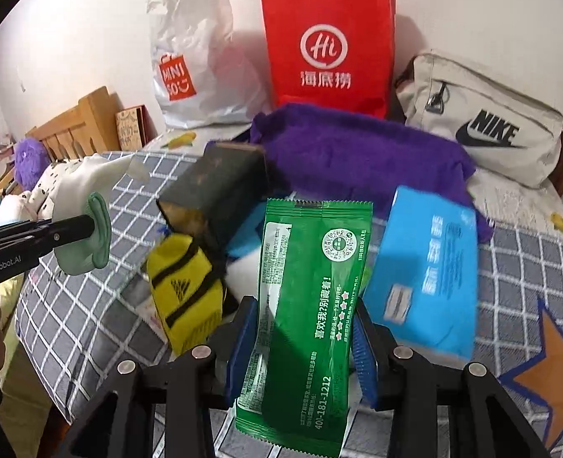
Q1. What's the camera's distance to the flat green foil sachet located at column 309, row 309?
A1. Approximately 10.4 centimetres.

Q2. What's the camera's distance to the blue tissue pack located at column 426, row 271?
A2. Approximately 16.0 centimetres.

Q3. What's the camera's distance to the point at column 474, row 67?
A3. Approximately 27.8 centimetres.

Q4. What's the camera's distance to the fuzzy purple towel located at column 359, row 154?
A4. Approximately 37.1 centimetres.

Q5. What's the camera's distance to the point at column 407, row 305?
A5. Approximately 14.6 centimetres.

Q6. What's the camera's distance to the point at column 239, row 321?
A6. Approximately 9.1 centimetres.

